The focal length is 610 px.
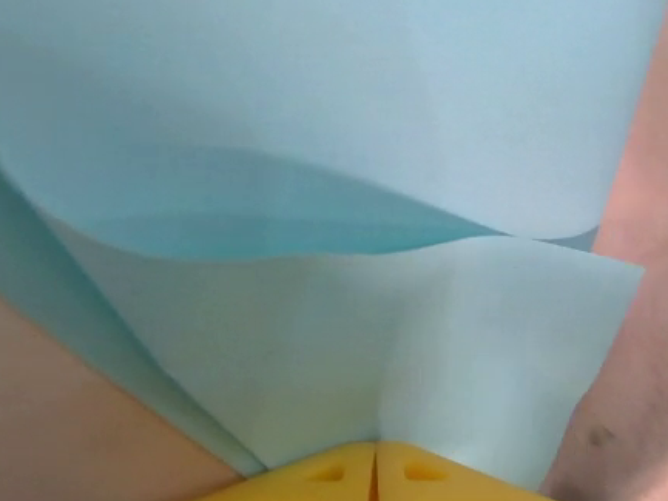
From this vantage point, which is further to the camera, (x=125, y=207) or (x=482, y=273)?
(x=482, y=273)

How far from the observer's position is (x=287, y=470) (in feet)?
0.260

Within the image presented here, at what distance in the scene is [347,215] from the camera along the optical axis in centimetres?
7.9

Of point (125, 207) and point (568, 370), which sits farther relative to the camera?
point (568, 370)

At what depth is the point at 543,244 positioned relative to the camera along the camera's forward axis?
102 mm

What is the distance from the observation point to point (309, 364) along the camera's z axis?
8.2 centimetres

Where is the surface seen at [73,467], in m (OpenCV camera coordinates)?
(-0.028, 0.023, 0.066)

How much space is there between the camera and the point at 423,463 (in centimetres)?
8.1

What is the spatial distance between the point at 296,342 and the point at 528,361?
51mm

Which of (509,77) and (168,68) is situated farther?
(509,77)

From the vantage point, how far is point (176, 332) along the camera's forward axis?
0.070 m

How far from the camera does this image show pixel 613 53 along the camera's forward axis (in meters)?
0.098

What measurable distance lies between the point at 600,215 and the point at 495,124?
3.5cm

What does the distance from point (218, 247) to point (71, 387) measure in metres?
0.021

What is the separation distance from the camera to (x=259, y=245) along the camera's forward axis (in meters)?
0.073

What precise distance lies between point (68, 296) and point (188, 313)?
0.014 m

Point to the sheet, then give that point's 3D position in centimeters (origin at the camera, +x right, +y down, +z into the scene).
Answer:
(317, 59), at (-0.2, -2.2, 7.0)

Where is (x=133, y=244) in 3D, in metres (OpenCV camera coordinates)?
(-0.021, -0.001, 0.065)
